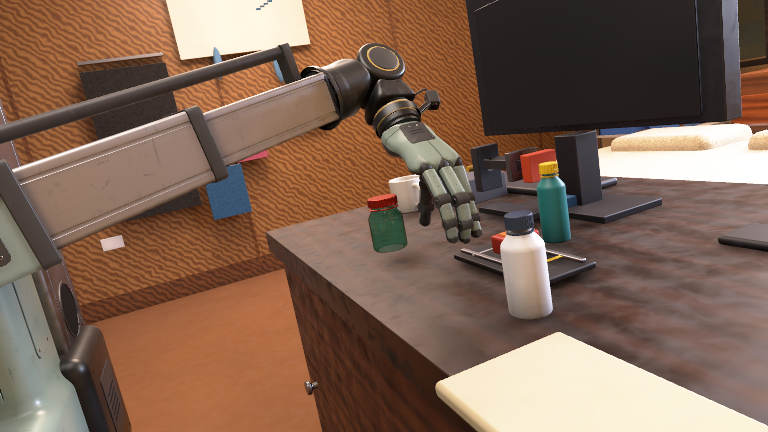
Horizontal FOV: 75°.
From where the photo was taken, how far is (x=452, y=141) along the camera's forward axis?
4257 millimetres

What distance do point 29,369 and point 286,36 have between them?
11.307ft

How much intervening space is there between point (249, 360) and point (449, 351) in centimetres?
204.9

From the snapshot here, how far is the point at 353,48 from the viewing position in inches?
150.68

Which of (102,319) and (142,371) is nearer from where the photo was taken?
(142,371)

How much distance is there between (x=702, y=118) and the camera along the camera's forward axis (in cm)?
65.9

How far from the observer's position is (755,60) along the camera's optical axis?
3.262 m

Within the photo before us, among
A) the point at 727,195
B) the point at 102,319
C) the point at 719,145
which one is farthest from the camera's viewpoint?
the point at 102,319

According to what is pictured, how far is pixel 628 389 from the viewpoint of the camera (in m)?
0.344

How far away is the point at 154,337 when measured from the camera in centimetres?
285.2

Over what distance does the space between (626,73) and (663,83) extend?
63 millimetres

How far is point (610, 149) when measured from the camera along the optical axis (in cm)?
275.2

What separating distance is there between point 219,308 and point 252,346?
776 millimetres

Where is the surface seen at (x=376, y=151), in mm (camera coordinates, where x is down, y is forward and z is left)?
(-514, 3994, 60)

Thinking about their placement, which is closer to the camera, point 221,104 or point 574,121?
point 574,121

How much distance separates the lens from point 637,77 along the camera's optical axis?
0.727m

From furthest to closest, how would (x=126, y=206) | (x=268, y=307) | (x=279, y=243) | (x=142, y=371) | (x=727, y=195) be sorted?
(x=268, y=307)
(x=142, y=371)
(x=279, y=243)
(x=727, y=195)
(x=126, y=206)

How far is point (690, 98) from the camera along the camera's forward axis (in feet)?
2.176

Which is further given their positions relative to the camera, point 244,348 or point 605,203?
point 244,348

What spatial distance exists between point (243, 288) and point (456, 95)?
231.8 cm

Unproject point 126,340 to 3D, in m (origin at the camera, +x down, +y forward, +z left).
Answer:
(0.717, 2.888, 1.483)

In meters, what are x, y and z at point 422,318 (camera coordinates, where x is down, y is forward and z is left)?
(0.114, 0.557, -0.043)

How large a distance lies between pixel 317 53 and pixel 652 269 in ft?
11.444
